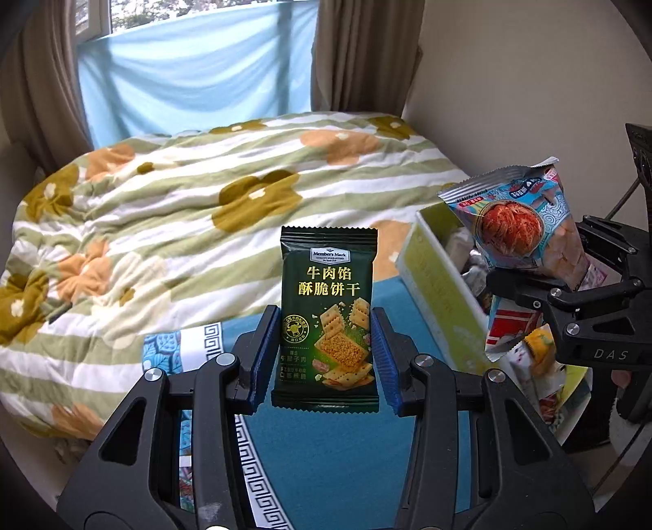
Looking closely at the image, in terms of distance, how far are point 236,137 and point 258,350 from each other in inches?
37.55

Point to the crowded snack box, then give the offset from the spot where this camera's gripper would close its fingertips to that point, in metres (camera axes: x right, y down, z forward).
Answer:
(436, 281), offset (0.135, 0.003, 0.155)

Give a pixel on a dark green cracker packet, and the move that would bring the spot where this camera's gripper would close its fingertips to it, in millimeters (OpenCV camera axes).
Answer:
[328,314], offset (1, -4, -11)

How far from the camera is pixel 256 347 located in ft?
0.284

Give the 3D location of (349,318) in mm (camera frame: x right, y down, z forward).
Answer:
(12, 33, 118)

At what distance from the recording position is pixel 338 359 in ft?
0.364

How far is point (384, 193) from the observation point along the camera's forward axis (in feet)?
2.464

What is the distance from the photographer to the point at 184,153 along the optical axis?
2.503 ft

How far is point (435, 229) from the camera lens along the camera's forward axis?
1.043 feet

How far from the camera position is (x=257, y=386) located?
0.072 m

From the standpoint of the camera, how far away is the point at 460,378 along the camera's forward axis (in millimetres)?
70

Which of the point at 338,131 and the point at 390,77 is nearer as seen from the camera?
the point at 338,131

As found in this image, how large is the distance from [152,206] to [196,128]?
2.246 ft

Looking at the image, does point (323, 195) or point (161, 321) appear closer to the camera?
point (161, 321)

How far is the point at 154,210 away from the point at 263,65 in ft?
2.998

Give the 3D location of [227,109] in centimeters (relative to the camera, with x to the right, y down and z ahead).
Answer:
(-50.9, -73.0, 108.4)

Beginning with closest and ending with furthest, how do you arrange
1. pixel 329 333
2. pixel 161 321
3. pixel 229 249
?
pixel 329 333
pixel 161 321
pixel 229 249

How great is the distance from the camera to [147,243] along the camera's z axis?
1.856 feet

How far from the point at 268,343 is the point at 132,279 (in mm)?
628
